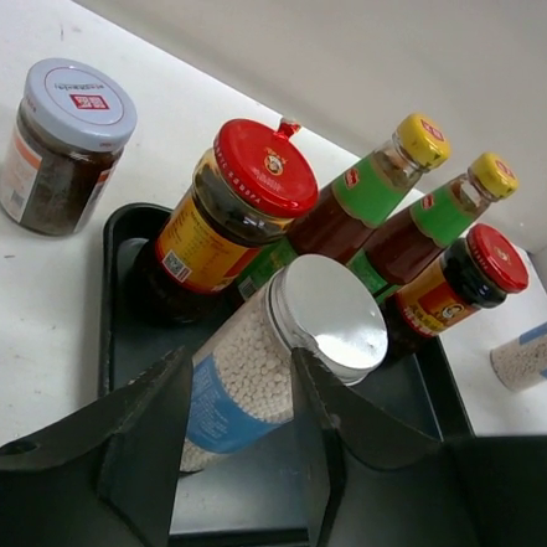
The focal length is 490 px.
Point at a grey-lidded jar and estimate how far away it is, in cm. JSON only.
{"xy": [75, 117], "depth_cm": 25.8}
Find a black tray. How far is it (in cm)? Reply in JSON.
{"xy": [237, 509], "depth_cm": 29.7}
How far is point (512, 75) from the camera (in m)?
0.609
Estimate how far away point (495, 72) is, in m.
0.604
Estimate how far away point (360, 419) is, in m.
0.088
